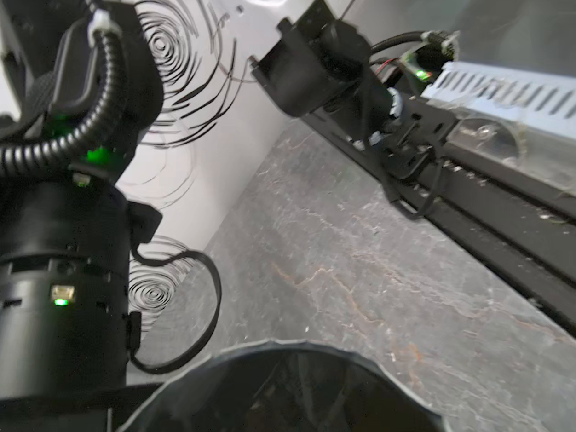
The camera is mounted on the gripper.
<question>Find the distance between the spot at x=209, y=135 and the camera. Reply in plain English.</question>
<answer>The photo places the spot at x=209, y=135 at a depth of 627 mm.</answer>
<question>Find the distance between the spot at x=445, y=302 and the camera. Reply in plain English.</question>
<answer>The photo places the spot at x=445, y=302 at a depth of 227 mm.</answer>
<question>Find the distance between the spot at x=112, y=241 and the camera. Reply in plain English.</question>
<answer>The photo places the spot at x=112, y=241 at a depth of 145 mm.</answer>
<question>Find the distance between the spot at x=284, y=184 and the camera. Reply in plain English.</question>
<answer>The photo places the spot at x=284, y=184 at a depth of 506 mm.</answer>
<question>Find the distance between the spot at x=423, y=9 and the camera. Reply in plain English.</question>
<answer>The photo places the spot at x=423, y=9 at a depth of 406 mm.</answer>
